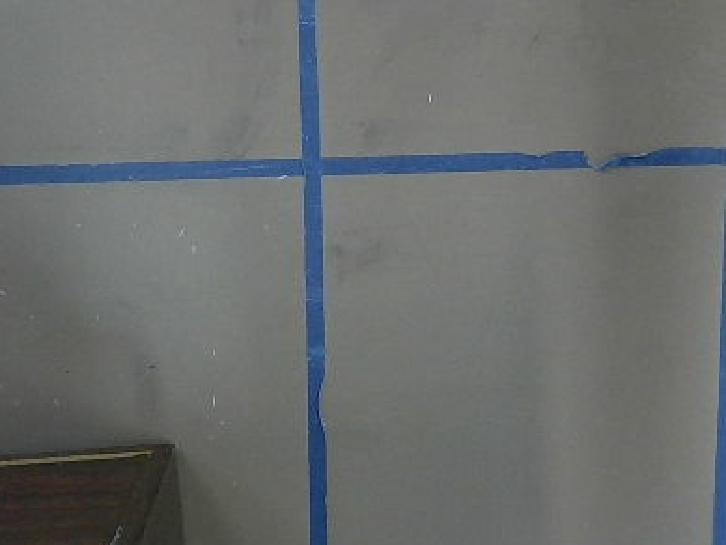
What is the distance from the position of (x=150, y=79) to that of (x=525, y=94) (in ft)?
0.672

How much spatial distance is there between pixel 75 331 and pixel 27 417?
0.057 m

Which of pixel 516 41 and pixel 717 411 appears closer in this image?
pixel 516 41

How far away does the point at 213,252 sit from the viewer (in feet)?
1.562

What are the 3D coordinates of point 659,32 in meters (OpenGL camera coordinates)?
(0.163, 0.132, -0.486)

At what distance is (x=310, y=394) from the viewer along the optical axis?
0.491m

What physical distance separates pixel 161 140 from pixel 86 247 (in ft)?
0.235

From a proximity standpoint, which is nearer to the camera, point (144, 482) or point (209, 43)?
point (144, 482)

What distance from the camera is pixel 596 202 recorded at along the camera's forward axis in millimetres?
495

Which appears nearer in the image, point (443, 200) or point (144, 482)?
point (144, 482)

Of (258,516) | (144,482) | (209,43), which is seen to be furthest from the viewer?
(258,516)

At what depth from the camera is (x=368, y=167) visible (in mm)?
479

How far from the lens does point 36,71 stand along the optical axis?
0.455 meters

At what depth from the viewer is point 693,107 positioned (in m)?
0.494

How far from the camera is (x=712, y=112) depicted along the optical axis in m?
0.495

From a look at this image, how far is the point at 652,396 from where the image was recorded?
512 millimetres

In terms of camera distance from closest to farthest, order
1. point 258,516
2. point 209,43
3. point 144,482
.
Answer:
1. point 144,482
2. point 209,43
3. point 258,516

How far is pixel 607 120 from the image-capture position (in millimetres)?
490

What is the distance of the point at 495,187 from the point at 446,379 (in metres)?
0.112

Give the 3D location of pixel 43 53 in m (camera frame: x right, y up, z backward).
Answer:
(-0.171, 0.117, -0.454)

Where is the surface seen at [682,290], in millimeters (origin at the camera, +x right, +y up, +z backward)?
(181, -10, -506)

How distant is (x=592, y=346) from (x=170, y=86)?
0.911 feet

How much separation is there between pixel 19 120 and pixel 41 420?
0.167m
